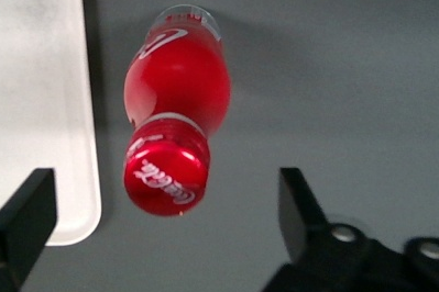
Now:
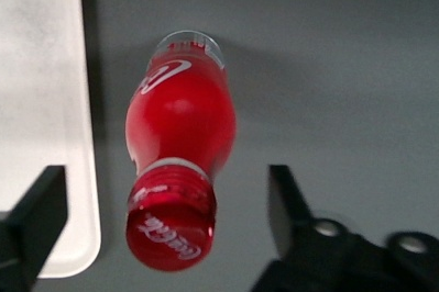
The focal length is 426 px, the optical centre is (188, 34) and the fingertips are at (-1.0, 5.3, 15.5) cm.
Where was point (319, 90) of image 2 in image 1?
[315, 65]
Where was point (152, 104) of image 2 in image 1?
[149, 67]
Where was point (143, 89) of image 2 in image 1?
[141, 55]
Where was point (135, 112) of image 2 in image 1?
[133, 75]
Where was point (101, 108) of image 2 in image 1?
[101, 81]
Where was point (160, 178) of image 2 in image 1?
[156, 129]
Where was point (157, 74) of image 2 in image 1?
[155, 40]
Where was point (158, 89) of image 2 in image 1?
[156, 54]
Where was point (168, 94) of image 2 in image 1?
[165, 59]
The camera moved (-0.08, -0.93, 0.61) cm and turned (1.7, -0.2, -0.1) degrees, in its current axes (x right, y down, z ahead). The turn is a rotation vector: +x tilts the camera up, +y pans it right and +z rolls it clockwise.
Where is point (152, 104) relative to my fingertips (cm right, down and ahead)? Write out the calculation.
In image 1: (149, 67)
Lens distortion: small
With the camera's turn undone = (149, 67) rotated by (-1.7, 0.2, 0.1) degrees = (150, 80)
Disparity in y = 80 - 104 = -24 px
Pixels from centre = 80 - 34 = 46 px
Depth = (focal length * move down - pixels from centre * move ahead) / disparity = (426 * (-0.93) - 46 * 0.61) / (-24) = (-396.18 - 28.06) / (-24) = -424.24 / (-24) = 17.7 cm
Right of the camera = (x - centre x) * depth / focal length = (152 - 188) * 17.7 / 426 = -1.5 cm
Down from the camera = (y - centre y) * depth / focal length = (104 - 34) * 17.7 / 426 = 2.9 cm
Offset = (right, down, depth) - fingertips = (-1.5, 2.9, 17.7) - (-1.0, 5.3, 15.5) = (-0.5, -2.4, 2.2) cm
Would the fingertips close on that exact spot? no
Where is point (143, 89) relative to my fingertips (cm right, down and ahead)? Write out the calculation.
In image 1: (141, 55)
Lens distortion: small
With the camera's turn undone = (141, 55) rotated by (-1.7, 0.2, 0.1) degrees = (142, 68)
Disparity in y = 68 - 89 = -21 px
Pixels from centre = 68 - 34 = 34 px
Depth = (focal length * move down - pixels from centre * move ahead) / disparity = (426 * (-0.93) - 34 * 0.61) / (-21) = (-396.18 - 20.74) / (-21) = -416.92 / (-21) = 19.9 cm
Right of the camera = (x - centre x) * depth / focal length = (143 - 188) * 19.9 / 426 = -2.1 cm
Down from the camera = (y - centre y) * depth / focal length = (89 - 34) * 19.9 / 426 = 2.6 cm
Offset = (right, down, depth) - fingertips = (-2.1, 2.6, 19.9) - (-1.0, 5.3, 15.5) = (-1.1, -2.7, 4.4) cm
Would the fingertips close on that exact spot? no
